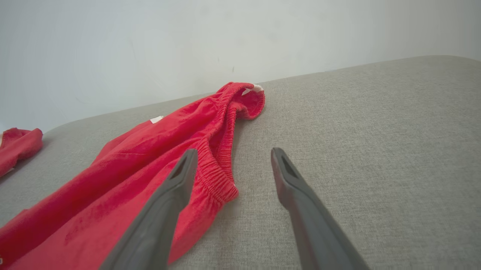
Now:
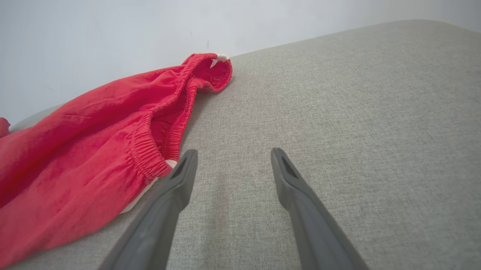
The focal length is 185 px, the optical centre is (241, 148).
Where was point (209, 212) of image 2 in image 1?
[251, 252]
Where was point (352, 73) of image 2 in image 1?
[386, 113]
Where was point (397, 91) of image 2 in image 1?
[435, 136]
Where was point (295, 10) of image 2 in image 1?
[320, 40]
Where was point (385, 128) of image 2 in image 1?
[427, 176]
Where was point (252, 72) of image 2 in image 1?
[283, 104]
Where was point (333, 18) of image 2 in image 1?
[358, 48]
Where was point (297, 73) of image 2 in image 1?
[330, 108]
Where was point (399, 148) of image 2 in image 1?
[443, 199]
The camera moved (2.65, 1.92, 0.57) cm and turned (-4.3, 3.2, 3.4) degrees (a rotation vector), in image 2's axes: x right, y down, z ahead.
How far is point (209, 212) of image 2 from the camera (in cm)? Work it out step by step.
Match in image 1: (251, 252)
Lens distortion: small
Corrected for the turn = (251, 252) rotated by (4.3, -3.2, -3.4) degrees = (246, 234)
Shift in x = 246 − 209 = 37 px
Pixels from centre = 246 − 241 = 5 px
Depth = (focal length × move right − pixels from centre × move ahead) / shift = (185 × 2.65 − 5 × 0.57) / 37 = (490.25 − 2.85) / 37 = 487.4 / 37 = 13.2 cm
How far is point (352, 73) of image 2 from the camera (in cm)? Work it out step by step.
Match in image 1: (386, 113)
Lens distortion: small
Corrected for the turn = (386, 113) rotated by (4.3, -3.2, -3.4) degrees = (370, 92)
Shift in y = 92 − 73 = 19 px
Pixels from centre = 92 − 148 = -56 px
Depth = (focal length × move down − pixels from centre × move ahead) / shift = (185 × 1.92 − (-56) × 0.57) / 19 = (355.2 − (-31.92)) / 19 = 387.12 / 19 = 20.4 cm
